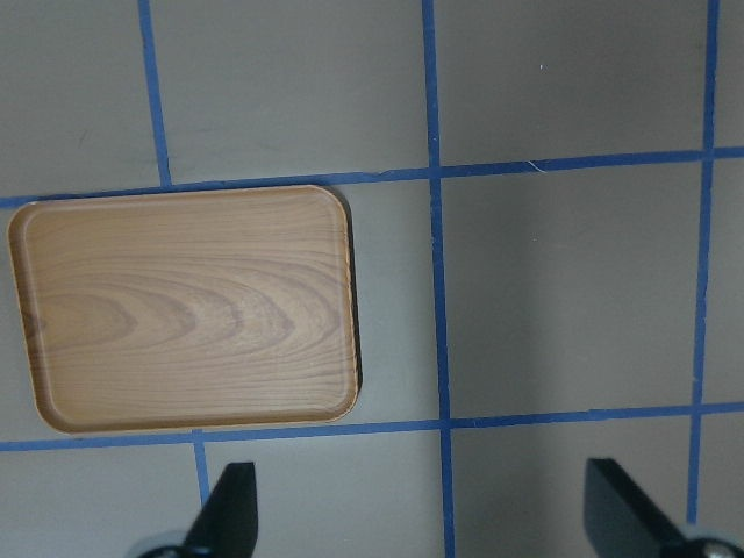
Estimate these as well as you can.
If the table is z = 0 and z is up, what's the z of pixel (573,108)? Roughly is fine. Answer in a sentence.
Its height is 0.00m.

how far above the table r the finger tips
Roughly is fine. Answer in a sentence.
The drop is 0.34m.

